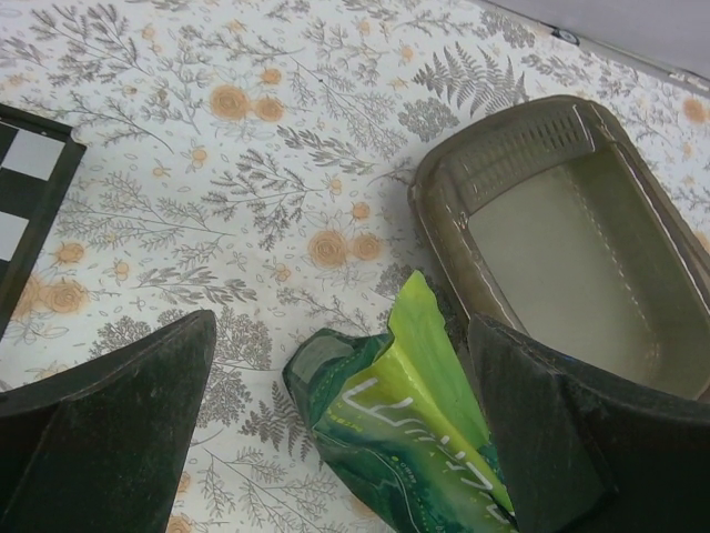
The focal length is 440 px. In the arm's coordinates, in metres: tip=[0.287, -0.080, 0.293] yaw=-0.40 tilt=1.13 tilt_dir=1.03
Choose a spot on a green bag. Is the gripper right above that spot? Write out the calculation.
Green bag: pixel (388, 405)
Where the gripper would land: (263, 355)
Offset right in the picture ≈ 0.049 m
Offset up in the picture ≈ -0.034 m
Picture right, in the arm's axes = (cos(yaw), sin(yaw)) = (cos(-0.40), sin(-0.40)) = (0.921, -0.389)
Picture up, in the arm's axes = (-sin(yaw), cos(yaw)) = (0.389, 0.921)
Move = offset right * picture right + offset up * picture up = 0.049 * (0.921, -0.389) + (-0.034) * (0.389, 0.921) = (0.032, -0.050) m
Goal = tip + move = (0.287, -0.080) + (0.032, -0.050) = (0.319, -0.130) m
Length of the move = sqrt(0.032^2 + (-0.050)^2) = 0.059 m
Lined up (within 0.02 m)? 0.059 >= 0.02, so no
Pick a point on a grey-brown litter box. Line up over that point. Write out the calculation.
Grey-brown litter box: pixel (556, 233)
Where the gripper would land: (263, 355)
Offset right in the picture ≈ 0.331 m
Offset up in the picture ≈ 0.144 m
Picture right, in the arm's axes = (cos(yaw), sin(yaw)) = (cos(-0.40), sin(-0.40)) = (0.921, -0.389)
Picture up, in the arm's axes = (-sin(yaw), cos(yaw)) = (0.389, 0.921)
Move = offset right * picture right + offset up * picture up = 0.331 * (0.921, -0.389) + 0.144 * (0.389, 0.921) = (0.361, 0.004) m
Goal = tip + move = (0.287, -0.080) + (0.361, 0.004) = (0.648, -0.076) m
Length of the move = sqrt(0.361^2 + 0.004^2) = 0.361 m
Lined up before moving (within 0.02 m)? 0.361 >= 0.02, so no
